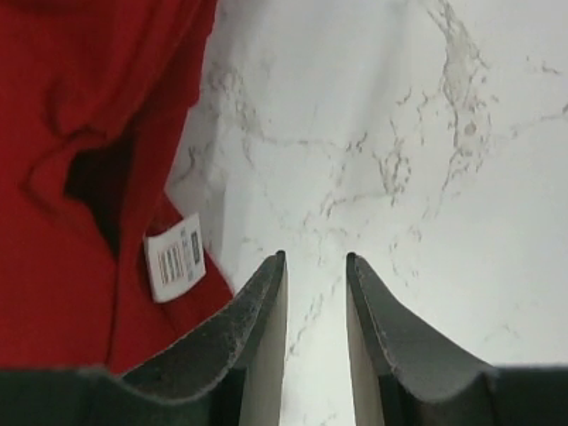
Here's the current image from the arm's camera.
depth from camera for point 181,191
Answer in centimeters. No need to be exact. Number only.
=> 19
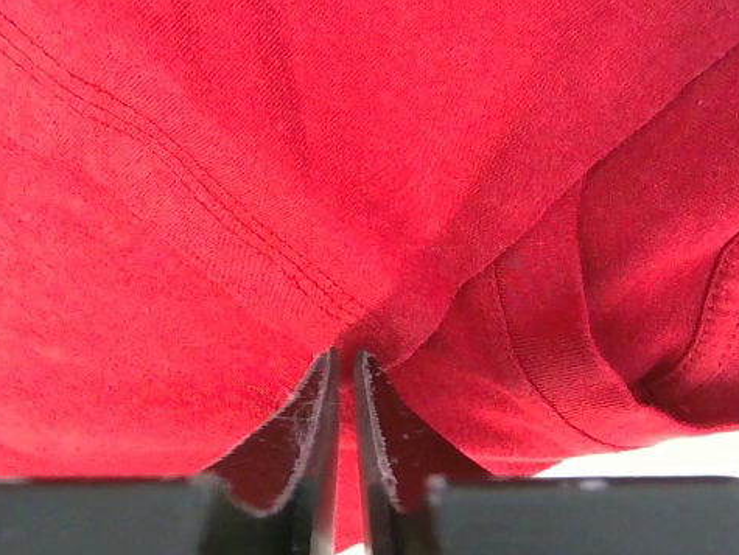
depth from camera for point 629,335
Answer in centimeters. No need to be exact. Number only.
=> 15
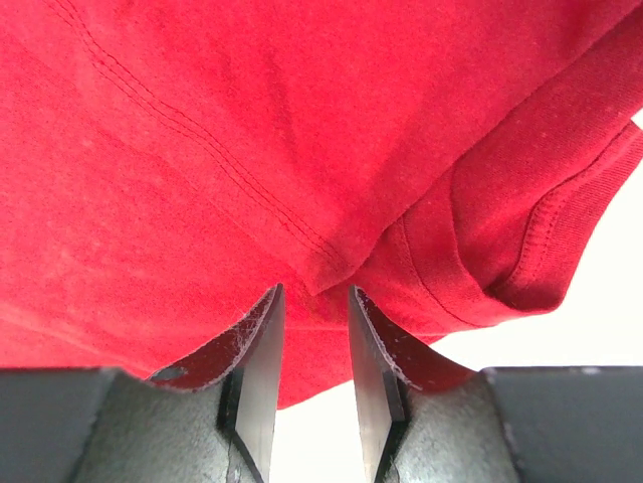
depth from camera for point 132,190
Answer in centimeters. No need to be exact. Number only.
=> 16
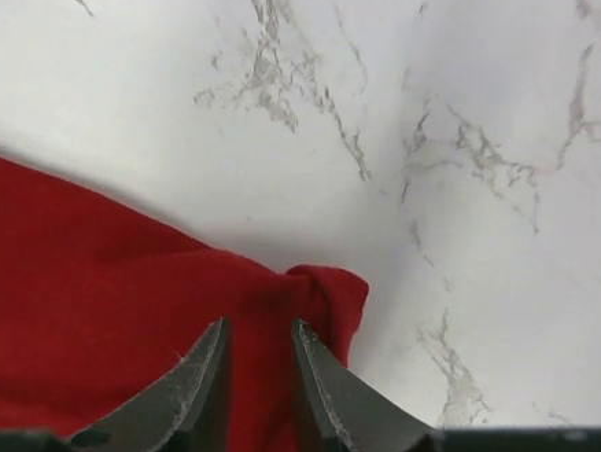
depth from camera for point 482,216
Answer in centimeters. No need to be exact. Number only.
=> 18
